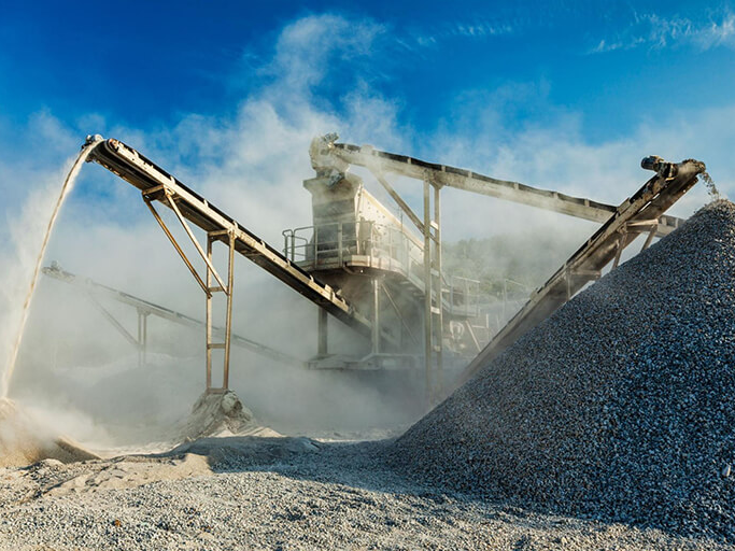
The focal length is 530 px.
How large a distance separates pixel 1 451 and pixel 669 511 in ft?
20.9

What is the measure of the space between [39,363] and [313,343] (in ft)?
27.1

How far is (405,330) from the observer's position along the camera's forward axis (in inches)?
538

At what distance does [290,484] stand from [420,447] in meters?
1.68

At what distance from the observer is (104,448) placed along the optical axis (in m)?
8.36

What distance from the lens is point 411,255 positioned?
15.9 meters

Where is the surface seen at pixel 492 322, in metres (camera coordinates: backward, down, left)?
(-24.05, 2.10, -5.57)

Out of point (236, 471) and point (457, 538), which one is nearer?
point (457, 538)

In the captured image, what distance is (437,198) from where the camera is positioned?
10902mm

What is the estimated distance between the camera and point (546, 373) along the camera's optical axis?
18.5ft

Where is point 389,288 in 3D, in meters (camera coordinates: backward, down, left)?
(-13.41, 0.34, -0.53)

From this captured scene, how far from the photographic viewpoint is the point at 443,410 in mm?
6231

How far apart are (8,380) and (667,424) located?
22.6ft

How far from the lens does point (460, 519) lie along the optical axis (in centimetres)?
386

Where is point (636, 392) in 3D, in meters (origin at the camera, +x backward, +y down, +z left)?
(-4.76, 1.03, -2.36)

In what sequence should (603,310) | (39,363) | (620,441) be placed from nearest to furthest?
(620,441) < (603,310) < (39,363)

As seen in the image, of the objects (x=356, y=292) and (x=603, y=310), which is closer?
(x=603, y=310)

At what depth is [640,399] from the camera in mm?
4659

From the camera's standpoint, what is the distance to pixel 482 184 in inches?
417

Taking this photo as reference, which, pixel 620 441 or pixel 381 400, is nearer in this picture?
pixel 620 441

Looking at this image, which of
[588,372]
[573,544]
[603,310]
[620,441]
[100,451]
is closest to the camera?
[573,544]

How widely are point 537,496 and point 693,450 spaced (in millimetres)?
1178

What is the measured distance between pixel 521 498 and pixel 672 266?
141 inches
